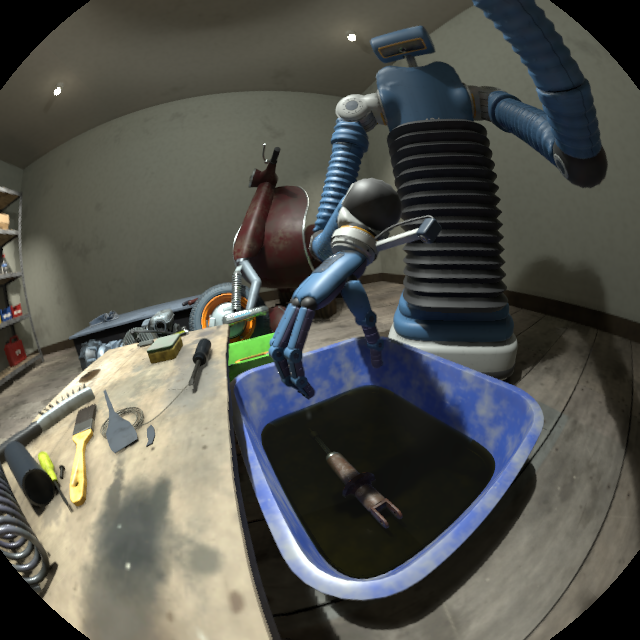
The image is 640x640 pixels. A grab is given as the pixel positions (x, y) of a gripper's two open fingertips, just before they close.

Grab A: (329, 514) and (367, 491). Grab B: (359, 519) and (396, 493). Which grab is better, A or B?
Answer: B

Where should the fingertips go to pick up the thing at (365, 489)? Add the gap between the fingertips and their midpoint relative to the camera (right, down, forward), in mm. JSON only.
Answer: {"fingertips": [[368, 517], [388, 495]], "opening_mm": 51, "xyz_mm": [90, 284, 276]}

